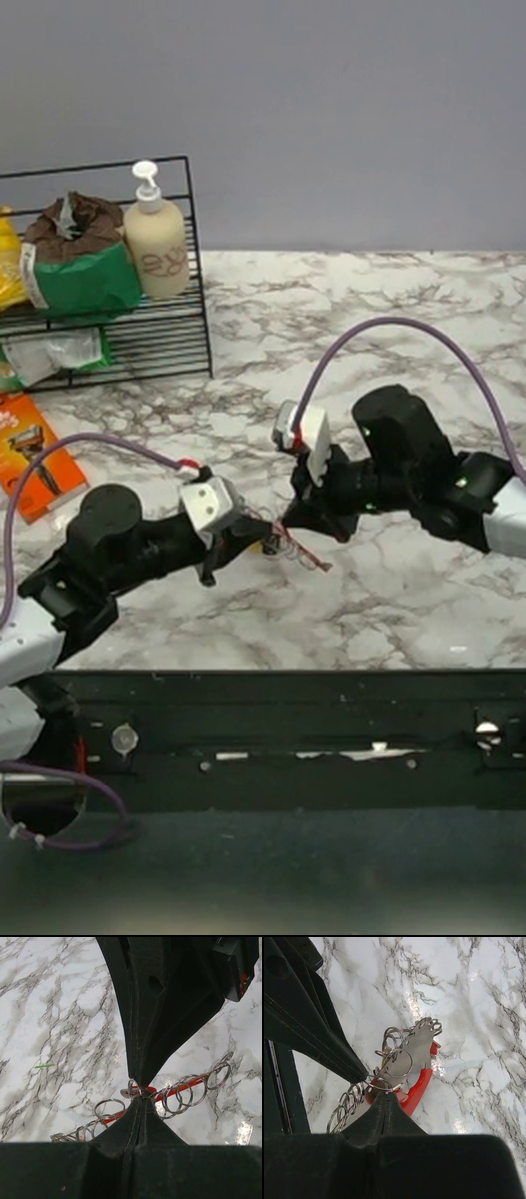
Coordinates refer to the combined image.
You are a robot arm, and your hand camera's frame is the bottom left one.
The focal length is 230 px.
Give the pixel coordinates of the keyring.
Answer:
(181, 1090)

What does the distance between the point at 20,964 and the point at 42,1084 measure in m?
0.300

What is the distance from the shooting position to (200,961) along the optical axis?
106 mm

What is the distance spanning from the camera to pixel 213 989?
0.130 m

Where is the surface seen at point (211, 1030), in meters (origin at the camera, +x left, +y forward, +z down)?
(-0.129, 0.361, -0.061)

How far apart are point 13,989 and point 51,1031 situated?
5.68 inches

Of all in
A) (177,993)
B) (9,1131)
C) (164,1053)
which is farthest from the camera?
(9,1131)

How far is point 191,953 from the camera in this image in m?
0.104

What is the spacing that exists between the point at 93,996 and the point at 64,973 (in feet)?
0.318

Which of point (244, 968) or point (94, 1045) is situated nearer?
point (244, 968)

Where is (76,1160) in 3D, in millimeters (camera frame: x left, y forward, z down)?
(8, 34, 13)

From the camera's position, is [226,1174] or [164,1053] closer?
[226,1174]

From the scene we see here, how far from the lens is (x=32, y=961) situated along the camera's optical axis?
502mm

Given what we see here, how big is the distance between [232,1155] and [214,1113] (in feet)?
0.907

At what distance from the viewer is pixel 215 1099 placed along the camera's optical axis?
0.298m

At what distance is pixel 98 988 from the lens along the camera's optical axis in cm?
43.8

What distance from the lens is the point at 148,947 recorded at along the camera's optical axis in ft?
0.296

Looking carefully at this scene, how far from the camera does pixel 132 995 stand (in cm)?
12.1
